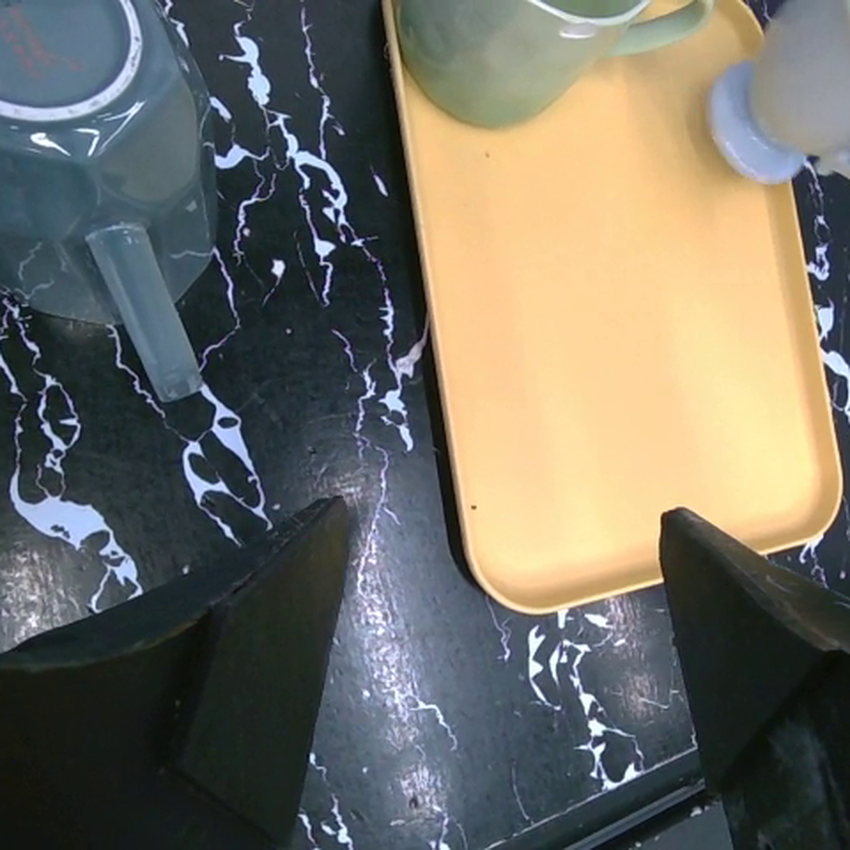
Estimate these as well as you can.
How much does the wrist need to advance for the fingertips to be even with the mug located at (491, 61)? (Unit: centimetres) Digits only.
20.2
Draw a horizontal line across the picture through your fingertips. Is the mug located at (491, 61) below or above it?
above
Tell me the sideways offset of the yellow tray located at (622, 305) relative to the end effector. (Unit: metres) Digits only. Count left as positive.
-0.053
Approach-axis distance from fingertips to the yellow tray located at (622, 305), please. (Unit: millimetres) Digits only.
189
